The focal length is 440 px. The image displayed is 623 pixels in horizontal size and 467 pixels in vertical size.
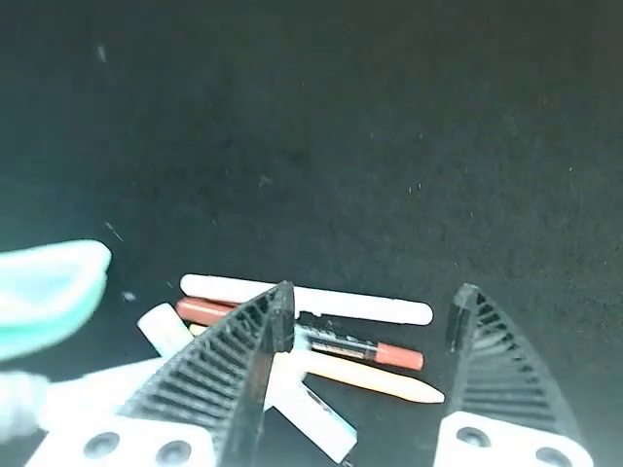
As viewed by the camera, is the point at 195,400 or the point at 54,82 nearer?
the point at 195,400

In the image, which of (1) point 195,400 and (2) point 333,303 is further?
(2) point 333,303

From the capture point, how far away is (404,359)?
244 millimetres

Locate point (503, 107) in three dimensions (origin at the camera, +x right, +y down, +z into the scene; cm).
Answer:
(12.3, -7.5, 28.1)

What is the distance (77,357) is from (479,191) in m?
0.27

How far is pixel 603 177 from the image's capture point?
26.6 centimetres

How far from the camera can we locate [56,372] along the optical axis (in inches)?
10.72

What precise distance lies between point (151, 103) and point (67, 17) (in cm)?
10.1

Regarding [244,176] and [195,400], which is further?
[244,176]

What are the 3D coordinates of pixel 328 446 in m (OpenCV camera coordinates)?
(0.010, 0.122, 0.246)

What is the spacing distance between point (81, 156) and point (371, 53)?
0.689 ft

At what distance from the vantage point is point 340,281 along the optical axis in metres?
0.27

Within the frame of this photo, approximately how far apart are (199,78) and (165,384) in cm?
25.9

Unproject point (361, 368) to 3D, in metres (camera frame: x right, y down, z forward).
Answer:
(0.029, 0.080, 0.247)

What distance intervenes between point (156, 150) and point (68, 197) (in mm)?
67

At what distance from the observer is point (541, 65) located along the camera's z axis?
285 millimetres

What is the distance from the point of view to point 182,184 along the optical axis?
0.29 m

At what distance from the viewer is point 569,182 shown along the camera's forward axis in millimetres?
267

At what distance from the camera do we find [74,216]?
29.5cm

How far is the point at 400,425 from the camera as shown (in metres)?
0.25

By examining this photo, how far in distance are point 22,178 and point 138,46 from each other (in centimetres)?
12.3
